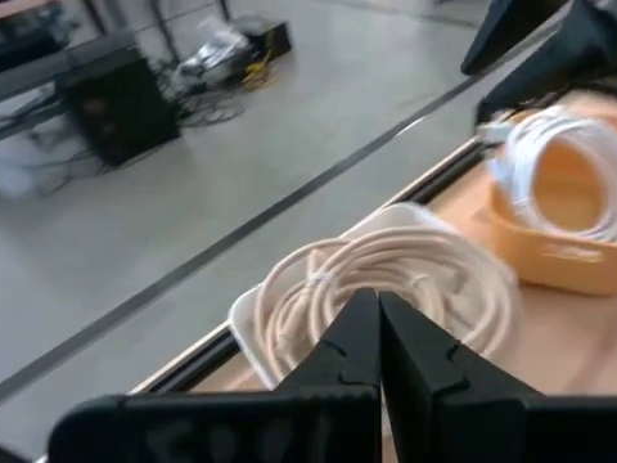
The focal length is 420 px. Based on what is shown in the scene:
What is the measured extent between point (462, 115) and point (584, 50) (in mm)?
2280

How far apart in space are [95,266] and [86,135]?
838 mm

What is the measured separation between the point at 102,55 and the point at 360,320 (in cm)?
269.6

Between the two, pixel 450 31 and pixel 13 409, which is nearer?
pixel 13 409

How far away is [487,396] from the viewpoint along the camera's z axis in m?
0.05

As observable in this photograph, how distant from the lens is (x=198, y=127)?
106.07 inches

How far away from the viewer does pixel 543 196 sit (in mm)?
457

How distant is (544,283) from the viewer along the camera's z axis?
0.37 metres

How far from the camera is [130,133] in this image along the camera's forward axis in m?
2.46

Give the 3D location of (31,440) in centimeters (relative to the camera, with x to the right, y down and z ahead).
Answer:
(-85.5, 64.9, 135.1)

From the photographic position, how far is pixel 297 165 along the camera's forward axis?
219.6 centimetres

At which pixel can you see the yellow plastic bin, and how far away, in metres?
(572, 274), 0.347 metres

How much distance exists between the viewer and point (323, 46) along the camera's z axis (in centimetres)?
332.4

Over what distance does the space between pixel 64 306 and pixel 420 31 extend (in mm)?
3023

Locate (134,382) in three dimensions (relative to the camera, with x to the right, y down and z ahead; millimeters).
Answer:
(-573, 501, 1421)

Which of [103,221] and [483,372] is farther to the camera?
[103,221]

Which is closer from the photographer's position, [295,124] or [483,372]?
[483,372]

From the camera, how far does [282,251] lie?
1742 millimetres
